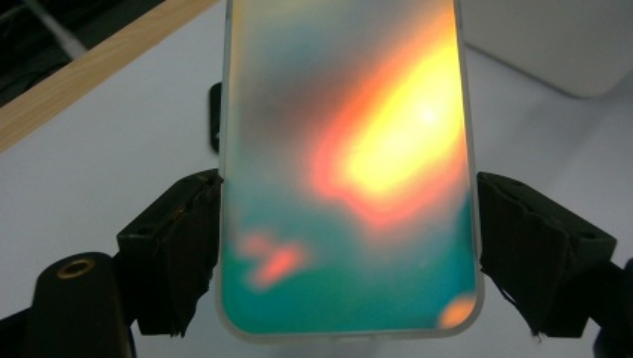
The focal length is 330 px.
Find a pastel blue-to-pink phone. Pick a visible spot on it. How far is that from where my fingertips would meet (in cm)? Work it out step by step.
Where the fingertips would meet: at (344, 200), depth ~ 11.4 cm
Pastel blue-to-pink phone: at (348, 255), depth ~ 8.1 cm
Ahead = object depth - fingertip depth = 8.1 - 11.4 = -3.3 cm
Right of the fingertips ~ -0.2 cm
Down from the fingertips ~ 1.2 cm
Total distance = sqrt(ahead**2 + right**2 + down**2) = sqrt((-3.3)**2 + (-0.2)**2 + 1.2**2) = 3.5 cm
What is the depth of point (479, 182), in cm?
8.3
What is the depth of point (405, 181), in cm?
8.4
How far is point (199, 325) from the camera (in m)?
0.206
